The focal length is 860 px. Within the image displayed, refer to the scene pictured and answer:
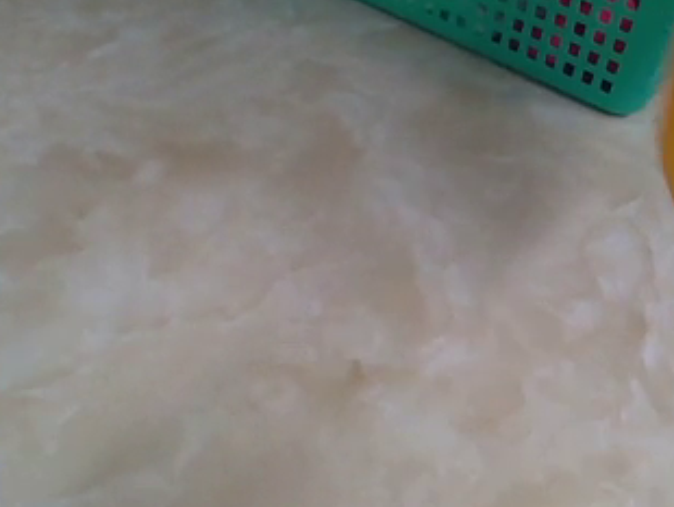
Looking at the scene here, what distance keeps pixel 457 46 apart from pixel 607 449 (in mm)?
249

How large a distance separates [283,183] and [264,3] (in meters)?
0.15

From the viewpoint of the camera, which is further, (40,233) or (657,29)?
(657,29)

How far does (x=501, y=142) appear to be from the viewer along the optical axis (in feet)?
1.35

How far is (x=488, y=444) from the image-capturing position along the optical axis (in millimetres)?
295

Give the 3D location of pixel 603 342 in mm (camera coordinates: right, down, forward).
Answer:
(104, 34, 330)

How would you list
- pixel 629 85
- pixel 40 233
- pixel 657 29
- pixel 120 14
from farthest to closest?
pixel 120 14
pixel 629 85
pixel 657 29
pixel 40 233

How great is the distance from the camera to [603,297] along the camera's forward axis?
0.35m

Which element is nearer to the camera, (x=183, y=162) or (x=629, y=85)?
(x=183, y=162)

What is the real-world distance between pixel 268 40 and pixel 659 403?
0.875ft

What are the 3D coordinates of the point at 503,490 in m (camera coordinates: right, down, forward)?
(0.054, 0.076, 0.283)

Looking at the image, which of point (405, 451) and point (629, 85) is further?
point (629, 85)

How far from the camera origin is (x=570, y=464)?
0.29 m

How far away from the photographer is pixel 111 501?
0.27 meters

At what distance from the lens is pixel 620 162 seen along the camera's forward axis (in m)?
0.41

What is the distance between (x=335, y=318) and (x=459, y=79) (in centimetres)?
17.7

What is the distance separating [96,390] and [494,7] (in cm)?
26.7

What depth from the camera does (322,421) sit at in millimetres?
295

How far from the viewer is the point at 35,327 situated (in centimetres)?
31.0

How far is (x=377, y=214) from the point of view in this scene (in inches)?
14.44

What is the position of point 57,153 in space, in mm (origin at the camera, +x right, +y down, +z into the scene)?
(-118, -43, 372)

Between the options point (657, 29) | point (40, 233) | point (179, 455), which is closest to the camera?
point (179, 455)

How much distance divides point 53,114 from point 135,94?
0.126ft
